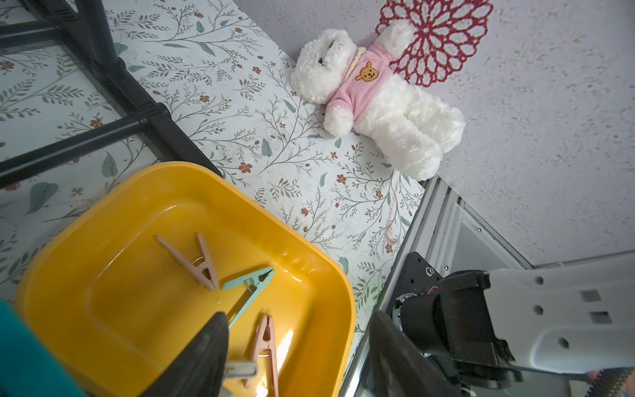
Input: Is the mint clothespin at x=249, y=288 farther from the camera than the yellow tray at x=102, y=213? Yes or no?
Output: yes
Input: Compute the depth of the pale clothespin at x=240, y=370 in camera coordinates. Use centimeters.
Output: 20.9cm
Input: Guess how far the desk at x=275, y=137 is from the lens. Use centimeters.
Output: 35.9cm
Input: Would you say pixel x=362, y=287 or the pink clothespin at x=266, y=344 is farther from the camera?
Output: pixel x=362, y=287
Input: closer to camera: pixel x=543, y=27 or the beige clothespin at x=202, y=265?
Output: the beige clothespin at x=202, y=265
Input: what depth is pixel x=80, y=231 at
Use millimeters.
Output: 175mm
